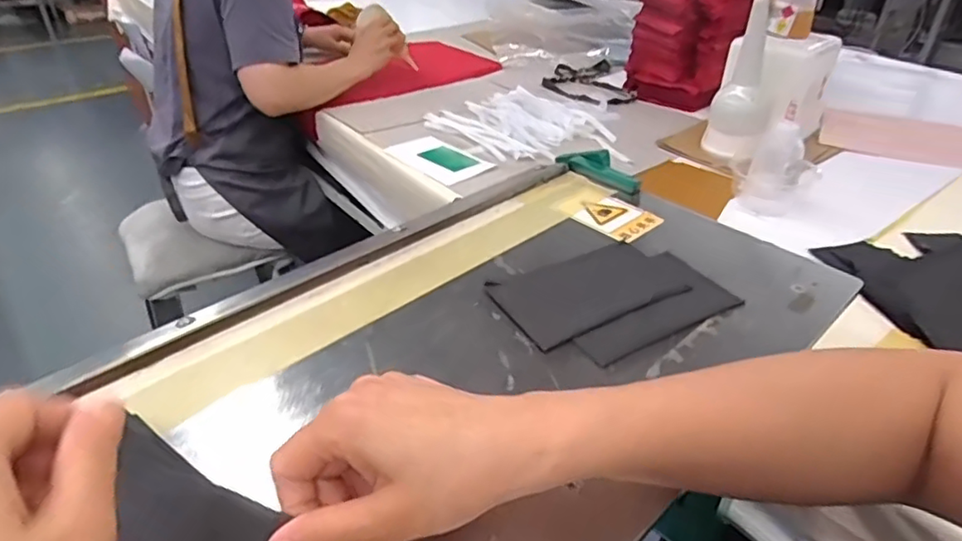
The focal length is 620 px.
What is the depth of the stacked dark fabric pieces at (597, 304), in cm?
46.2
